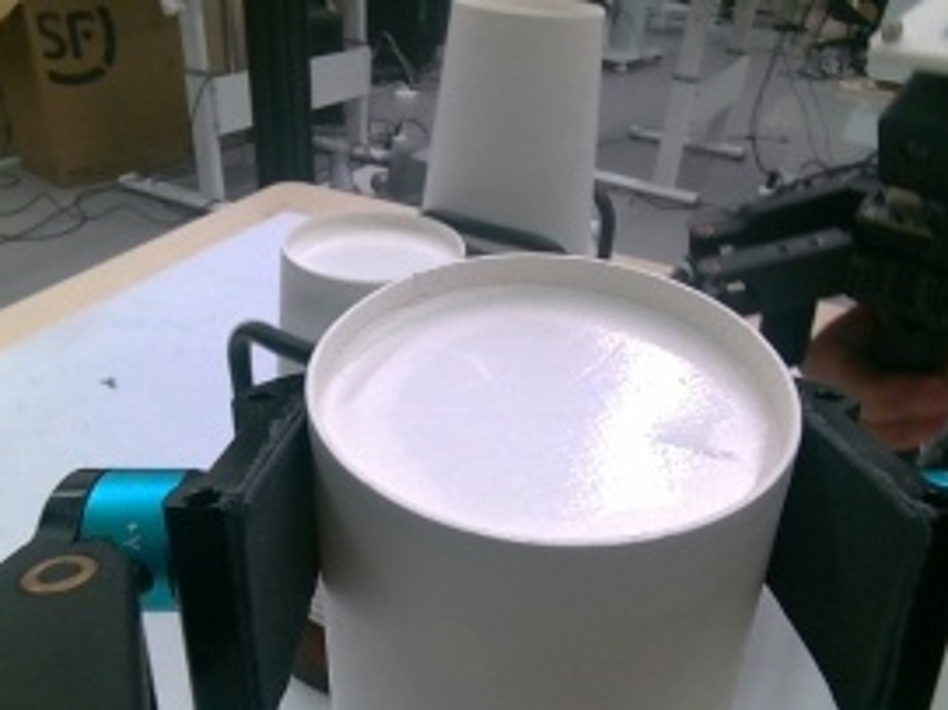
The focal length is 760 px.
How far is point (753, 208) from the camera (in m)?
0.25
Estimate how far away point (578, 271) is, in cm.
10.9
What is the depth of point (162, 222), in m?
2.16
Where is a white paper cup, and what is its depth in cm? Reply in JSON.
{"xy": [554, 407], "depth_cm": 9.0}
